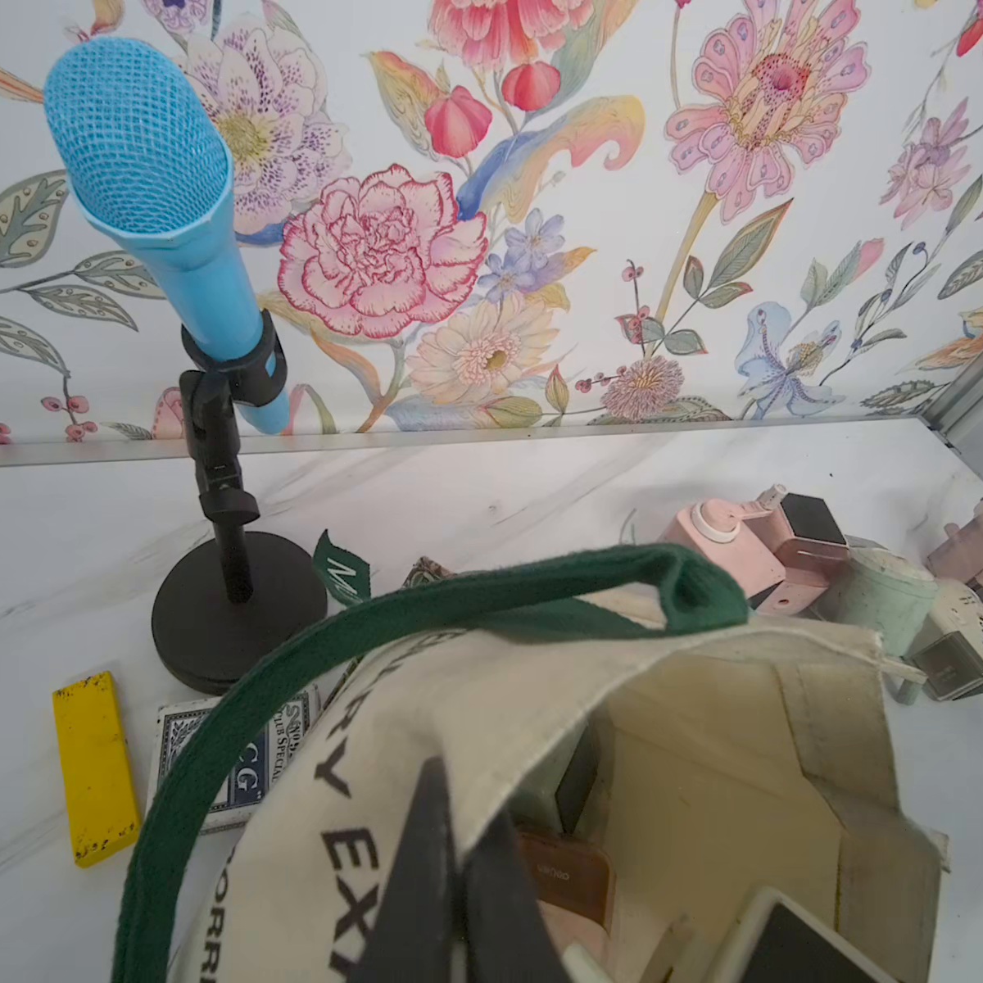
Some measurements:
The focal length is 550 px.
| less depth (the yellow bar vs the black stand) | yellow bar |
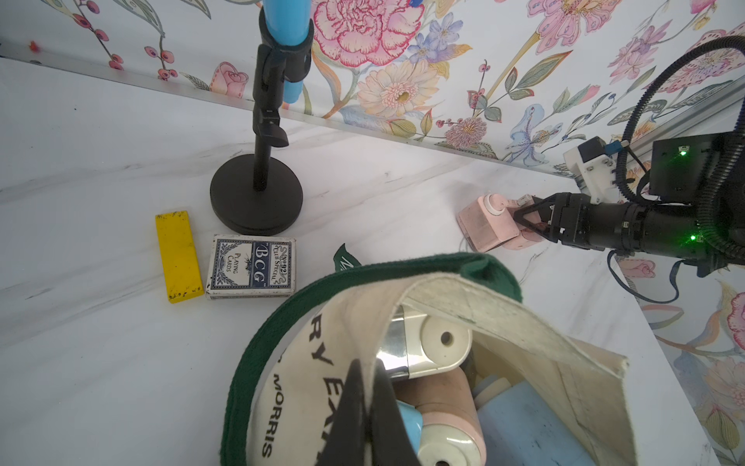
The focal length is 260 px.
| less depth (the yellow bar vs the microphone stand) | yellow bar |
